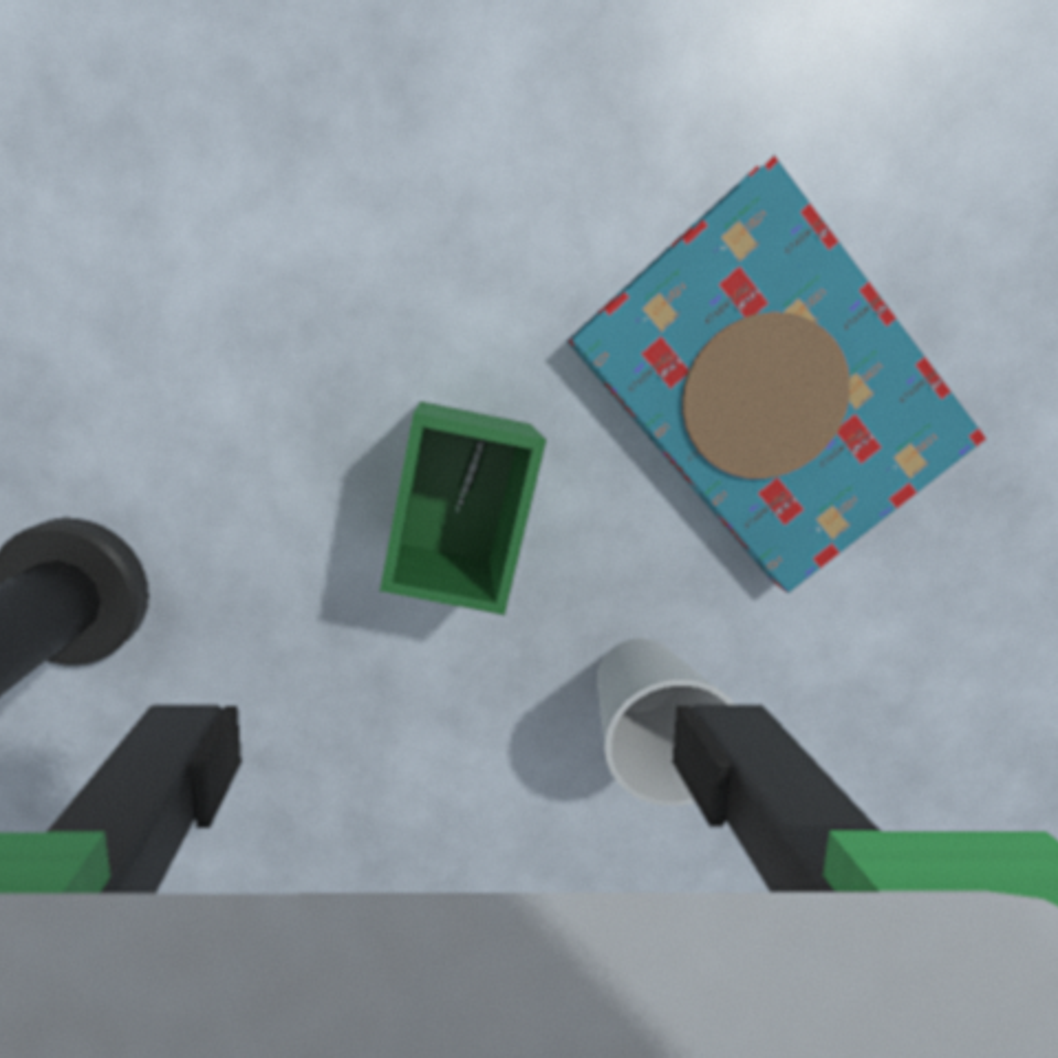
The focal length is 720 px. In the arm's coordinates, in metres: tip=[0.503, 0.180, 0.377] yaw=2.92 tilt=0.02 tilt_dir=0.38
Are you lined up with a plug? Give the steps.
Plug: at (470, 470)
Where the gripper would land: (453, 451)
Error right in the image ≈ 0.009 m
Error up in the image ≈ -0.010 m
Image right, in the arm's axes = (cos(yaw), sin(yaw)) = (cos(2.92), sin(2.92)) = (-0.976, 0.220)
Image up, in the arm's axes = (-sin(yaw), cos(yaw)) = (-0.220, -0.976)
Move = error right × image right + error up × image up = 0.009 × (-0.976, 0.220) + (-0.010) × (-0.220, -0.976) = (-0.007, 0.012) m
Goal = tip + move = (0.503, 0.180) + (-0.007, 0.012) = (0.496, 0.192) m
Length of the move = √((-0.007)² + 0.012²) = 0.014 m
Lined up (within 0.02 m)? 0.014 < 0.02, so yes
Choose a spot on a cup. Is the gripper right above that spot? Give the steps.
Cup: at (646, 717)
Where the gripper would land: (453, 451)
Error right in the image ≈ 0.122 m
Error up in the image ≈ -0.166 m
Image right, in the arm's axes = (cos(yaw), sin(yaw)) = (cos(2.92), sin(2.92)) = (-0.976, 0.220)
Image up, in the arm's axes = (-sin(yaw), cos(yaw)) = (-0.220, -0.976)
Move = error right × image right + error up × image up = 0.122 × (-0.976, 0.220) + (-0.166) × (-0.220, -0.976) = (-0.083, 0.189) m
Goal = tip + move = (0.503, 0.180) + (-0.083, 0.189) = (0.420, 0.369) m
Length of the move = √((-0.083)² + 0.189²) = 0.206 m
Lined up (within 0.02 m)? 0.206 ≥ 0.02, so no
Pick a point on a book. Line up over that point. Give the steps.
Book: at (823, 287)
Where the gripper would land: (453, 451)
Error right in the image ≈ 0.192 m
Error up in the image ≈ 0.088 m
Image right, in the arm's axes = (cos(yaw), sin(yaw)) = (cos(2.92), sin(2.92)) = (-0.976, 0.220)
Image up, in the arm's axes = (-sin(yaw), cos(yaw)) = (-0.220, -0.976)
Move = error right × image right + error up × image up = 0.192 × (-0.976, 0.220) + 0.088 × (-0.220, -0.976) = (-0.207, -0.044) m
Goal = tip + move = (0.503, 0.180) + (-0.207, -0.044) = (0.296, 0.136) m
Length of the move = √((-0.207)² + (-0.044)²) = 0.212 m
Lined up to begin with (within 0.02 m)? 0.212 ≥ 0.02, so no
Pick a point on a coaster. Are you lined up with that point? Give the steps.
Coaster: at (765, 395)
Where the gripper would land: (453, 451)
Error right in the image ≈ 0.167 m
Error up in the image ≈ 0.033 m
Image right, in the arm's axes = (cos(yaw), sin(yaw)) = (cos(2.92), sin(2.92)) = (-0.976, 0.220)
Image up, in the arm's axes = (-sin(yaw), cos(yaw)) = (-0.220, -0.976)
Move = error right × image right + error up × image up = 0.167 × (-0.976, 0.220) + 0.033 × (-0.220, -0.976) = (-0.170, 0.005) m
Goal = tip + move = (0.503, 0.180) + (-0.170, 0.005) = (0.333, 0.185) m
Length of the move = √((-0.170)² + 0.005²) = 0.170 m
Lined up (within 0.02 m)? 0.170 ≥ 0.02, so no
